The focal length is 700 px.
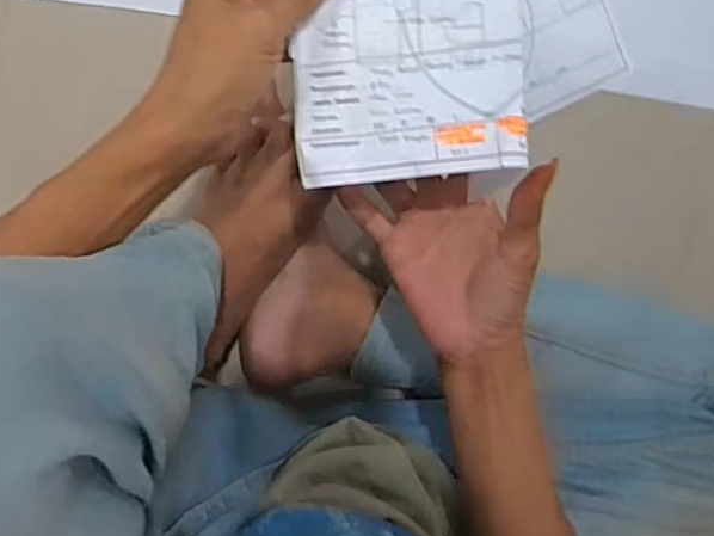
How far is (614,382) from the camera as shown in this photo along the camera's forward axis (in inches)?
21.11

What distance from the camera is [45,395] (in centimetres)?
15.7

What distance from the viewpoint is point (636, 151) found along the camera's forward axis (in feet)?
1.906

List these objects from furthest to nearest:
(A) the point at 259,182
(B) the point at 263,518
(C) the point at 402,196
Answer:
1. (A) the point at 259,182
2. (C) the point at 402,196
3. (B) the point at 263,518

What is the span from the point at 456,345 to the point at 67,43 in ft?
1.273

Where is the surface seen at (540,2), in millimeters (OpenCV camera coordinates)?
(148, -215, 557)

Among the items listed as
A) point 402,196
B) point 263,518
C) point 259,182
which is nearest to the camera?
point 263,518

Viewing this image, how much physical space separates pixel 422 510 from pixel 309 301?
6.94 inches

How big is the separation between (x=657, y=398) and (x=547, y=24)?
0.305m

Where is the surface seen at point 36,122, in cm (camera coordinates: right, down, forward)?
(-26.1, -11.9, 56.5)

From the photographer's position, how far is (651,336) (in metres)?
0.561

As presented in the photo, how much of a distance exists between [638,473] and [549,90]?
0.306 meters

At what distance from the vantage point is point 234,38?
32.7 centimetres

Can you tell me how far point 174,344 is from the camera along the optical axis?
321 millimetres

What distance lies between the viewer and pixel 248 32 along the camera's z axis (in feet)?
1.077

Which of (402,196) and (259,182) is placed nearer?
(402,196)

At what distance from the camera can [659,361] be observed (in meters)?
0.540

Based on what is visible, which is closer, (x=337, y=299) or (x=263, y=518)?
(x=263, y=518)

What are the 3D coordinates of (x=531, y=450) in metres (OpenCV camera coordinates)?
(0.110, 0.114, 0.447)

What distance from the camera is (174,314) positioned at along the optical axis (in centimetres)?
32.8

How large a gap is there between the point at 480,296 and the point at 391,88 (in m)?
0.133

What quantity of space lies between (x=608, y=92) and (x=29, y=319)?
52.4 centimetres
